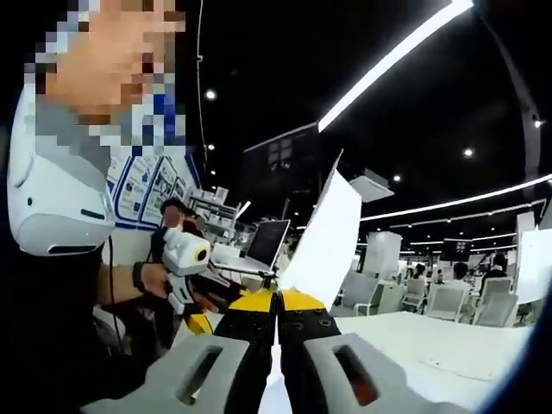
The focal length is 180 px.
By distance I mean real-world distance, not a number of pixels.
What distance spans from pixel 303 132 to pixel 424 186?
3674mm

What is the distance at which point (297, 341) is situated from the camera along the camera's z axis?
0.218 feet

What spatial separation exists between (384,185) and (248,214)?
3.70m

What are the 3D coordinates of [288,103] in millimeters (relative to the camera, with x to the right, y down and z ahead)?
(181, -1585, 2389)

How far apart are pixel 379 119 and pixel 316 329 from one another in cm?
276.4

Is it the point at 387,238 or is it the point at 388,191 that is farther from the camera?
the point at 387,238

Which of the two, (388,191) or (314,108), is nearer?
(314,108)

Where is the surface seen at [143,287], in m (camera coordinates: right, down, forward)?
(-0.271, 0.159, 0.271)

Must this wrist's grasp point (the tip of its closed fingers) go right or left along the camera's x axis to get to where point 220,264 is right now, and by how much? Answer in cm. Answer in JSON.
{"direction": "left", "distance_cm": 22.6}

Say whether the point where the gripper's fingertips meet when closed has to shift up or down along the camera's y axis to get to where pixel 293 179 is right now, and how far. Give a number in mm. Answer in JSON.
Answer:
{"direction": "up", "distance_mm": 196}

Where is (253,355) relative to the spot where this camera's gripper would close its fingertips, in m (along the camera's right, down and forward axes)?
(-0.021, 0.004, -0.072)

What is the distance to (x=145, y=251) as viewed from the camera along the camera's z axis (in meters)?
2.33

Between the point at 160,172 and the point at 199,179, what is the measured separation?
294.7 cm

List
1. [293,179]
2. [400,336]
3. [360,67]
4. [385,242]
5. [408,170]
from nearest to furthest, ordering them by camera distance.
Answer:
1. [400,336]
2. [293,179]
3. [360,67]
4. [408,170]
5. [385,242]

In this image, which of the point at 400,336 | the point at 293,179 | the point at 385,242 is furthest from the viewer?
the point at 385,242

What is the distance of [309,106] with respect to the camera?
2.33 metres

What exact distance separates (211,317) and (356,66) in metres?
2.52

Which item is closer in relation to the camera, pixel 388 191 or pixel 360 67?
pixel 360 67

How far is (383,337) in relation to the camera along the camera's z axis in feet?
1.42

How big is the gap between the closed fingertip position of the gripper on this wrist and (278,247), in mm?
651

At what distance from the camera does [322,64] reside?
1604 millimetres

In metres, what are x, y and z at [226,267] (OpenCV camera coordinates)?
(-0.192, 0.223, 0.654)

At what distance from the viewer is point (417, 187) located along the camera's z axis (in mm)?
3041

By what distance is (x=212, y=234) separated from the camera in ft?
15.78

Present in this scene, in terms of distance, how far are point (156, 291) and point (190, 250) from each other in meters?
0.12

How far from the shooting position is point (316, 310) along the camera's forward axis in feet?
0.30

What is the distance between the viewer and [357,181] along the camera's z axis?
122.49 inches
